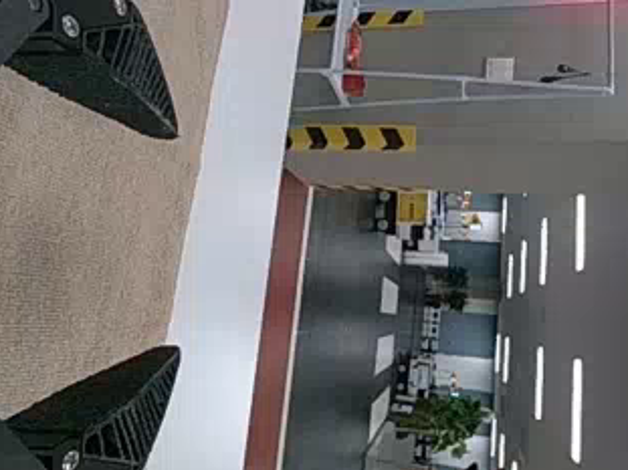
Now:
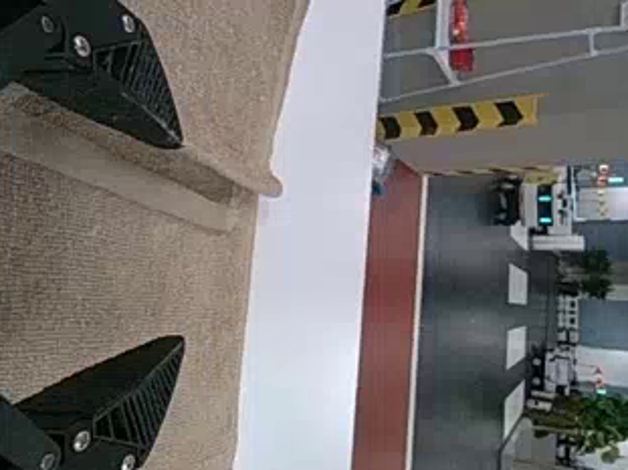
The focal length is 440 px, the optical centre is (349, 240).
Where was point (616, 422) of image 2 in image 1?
[465, 421]
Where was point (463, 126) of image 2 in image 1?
[350, 145]
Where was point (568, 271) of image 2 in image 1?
[433, 284]
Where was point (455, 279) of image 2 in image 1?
[333, 288]
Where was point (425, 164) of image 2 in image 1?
[311, 176]
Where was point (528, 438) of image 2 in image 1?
[390, 440]
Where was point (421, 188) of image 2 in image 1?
[306, 199]
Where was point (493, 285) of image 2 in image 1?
[368, 296]
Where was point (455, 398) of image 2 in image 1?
[326, 403]
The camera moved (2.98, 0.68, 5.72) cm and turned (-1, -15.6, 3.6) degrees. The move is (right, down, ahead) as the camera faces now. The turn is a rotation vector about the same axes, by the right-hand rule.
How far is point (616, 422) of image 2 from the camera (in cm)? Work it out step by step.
Same point in image 1: (465, 421)
Lens distortion: small
Without the rotation = (465, 421) rotated by (1, 15.6, -3.6) degrees = (618, 421)
Disparity in x = 618 - 616 = 2 px, too small to triangulate
Estimated depth ≈ 757.9 cm
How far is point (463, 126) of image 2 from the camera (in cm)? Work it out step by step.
Same point in image 1: (350, 145)
Lens distortion: small
Without the rotation = (350, 145) rotated by (1, 15.6, -3.6) degrees = (466, 129)
Disparity in x = 466 - 463 = 3 px, too small to triangulate
Estimated depth ≈ 202.0 cm
